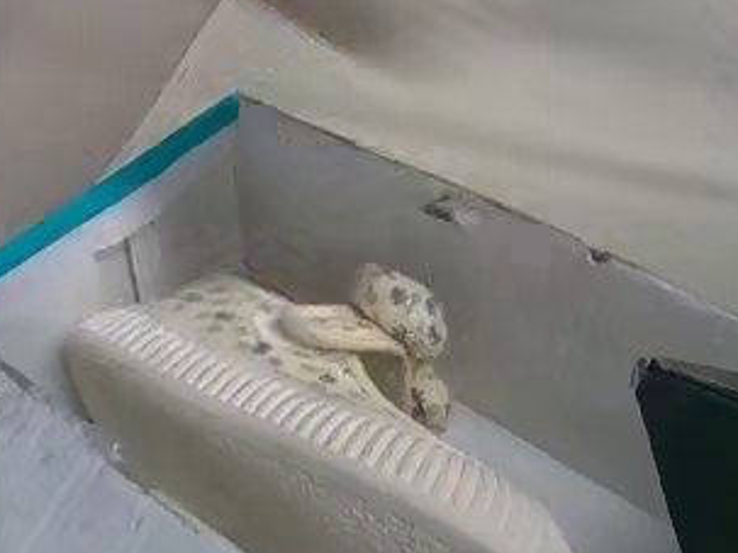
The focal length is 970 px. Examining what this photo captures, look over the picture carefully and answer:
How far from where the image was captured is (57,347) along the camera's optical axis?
0.29 meters

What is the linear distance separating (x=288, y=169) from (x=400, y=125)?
137 mm

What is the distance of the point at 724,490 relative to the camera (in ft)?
0.29

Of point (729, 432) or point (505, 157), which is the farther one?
point (505, 157)

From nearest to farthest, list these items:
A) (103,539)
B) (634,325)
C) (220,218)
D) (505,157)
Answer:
(103,539)
(634,325)
(220,218)
(505,157)

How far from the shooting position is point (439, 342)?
11.47 inches

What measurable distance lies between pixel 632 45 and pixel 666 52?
0.02m

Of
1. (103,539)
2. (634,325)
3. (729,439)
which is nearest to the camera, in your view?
(729,439)

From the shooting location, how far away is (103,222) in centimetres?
28.8

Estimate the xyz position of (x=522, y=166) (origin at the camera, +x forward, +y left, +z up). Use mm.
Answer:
(424, -63, 45)

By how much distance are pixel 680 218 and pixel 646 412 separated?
31.1 cm

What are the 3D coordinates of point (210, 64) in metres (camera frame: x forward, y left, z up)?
(0.478, 0.079, 0.104)

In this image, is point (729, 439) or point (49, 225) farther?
point (49, 225)

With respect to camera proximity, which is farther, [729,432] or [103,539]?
[103,539]

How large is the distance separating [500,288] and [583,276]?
27 mm

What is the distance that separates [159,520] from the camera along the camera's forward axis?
0.20 metres

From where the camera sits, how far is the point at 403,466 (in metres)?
0.23

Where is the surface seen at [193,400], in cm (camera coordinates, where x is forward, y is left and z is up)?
(24.8, 4.6, -3.3)

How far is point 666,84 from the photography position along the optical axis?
0.47 meters

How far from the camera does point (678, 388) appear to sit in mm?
100

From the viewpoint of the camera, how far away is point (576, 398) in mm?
292

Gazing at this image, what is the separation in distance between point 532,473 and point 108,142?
0.25 metres

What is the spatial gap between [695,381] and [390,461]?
0.14 m
